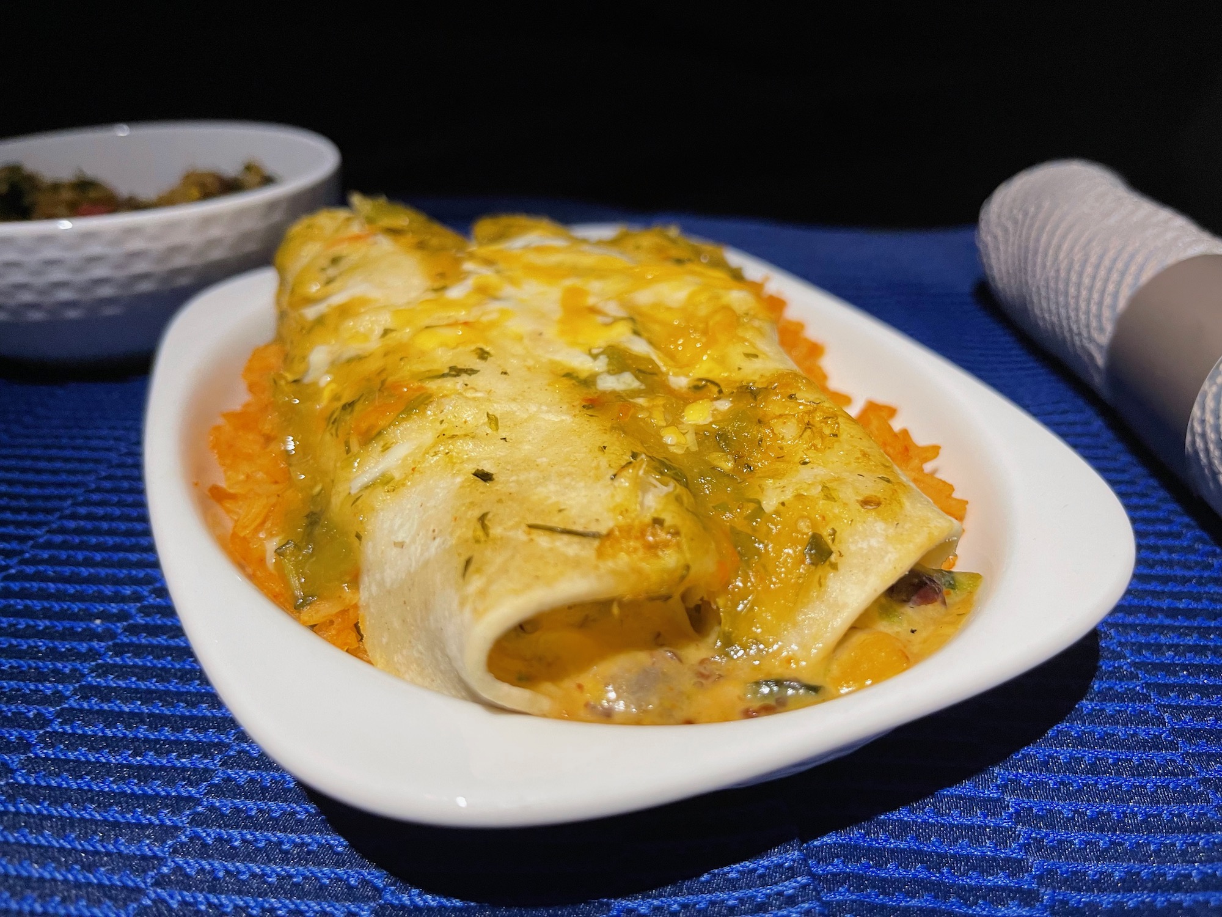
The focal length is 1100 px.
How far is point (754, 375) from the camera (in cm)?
24.4
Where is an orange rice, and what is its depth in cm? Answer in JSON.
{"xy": [275, 496], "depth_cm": 25.1}
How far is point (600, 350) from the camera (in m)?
0.244
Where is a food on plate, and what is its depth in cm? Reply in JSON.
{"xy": [577, 477], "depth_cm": 20.3}
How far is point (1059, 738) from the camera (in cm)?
21.8
